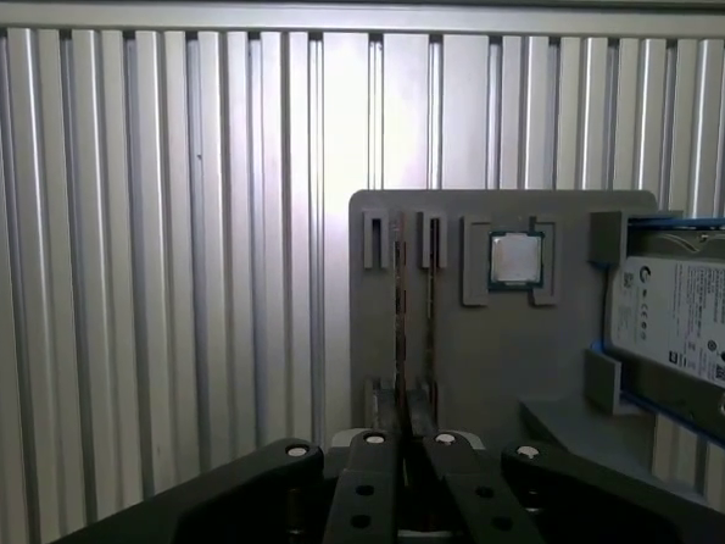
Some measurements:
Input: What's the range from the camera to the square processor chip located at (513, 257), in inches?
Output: 12.1 inches
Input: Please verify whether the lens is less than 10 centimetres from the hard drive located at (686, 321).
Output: no
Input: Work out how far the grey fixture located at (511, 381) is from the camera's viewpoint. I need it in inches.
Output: 12.8 inches
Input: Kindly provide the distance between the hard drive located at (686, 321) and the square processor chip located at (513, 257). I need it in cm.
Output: 10.0 centimetres
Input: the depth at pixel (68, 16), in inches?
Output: 12.0 inches
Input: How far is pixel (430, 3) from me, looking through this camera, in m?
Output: 0.314 metres
